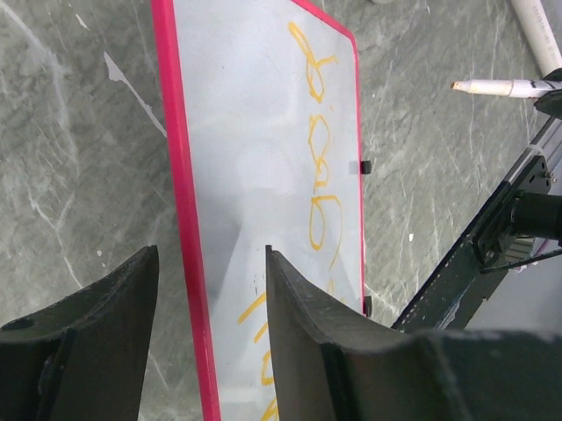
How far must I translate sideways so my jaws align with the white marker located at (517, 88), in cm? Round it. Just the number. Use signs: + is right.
17

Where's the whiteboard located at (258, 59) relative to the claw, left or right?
right

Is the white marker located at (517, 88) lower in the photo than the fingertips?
no

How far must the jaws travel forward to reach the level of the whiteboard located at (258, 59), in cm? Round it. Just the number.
9

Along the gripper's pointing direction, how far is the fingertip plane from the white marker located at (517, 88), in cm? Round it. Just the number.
11

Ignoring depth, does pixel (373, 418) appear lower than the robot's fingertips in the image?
yes

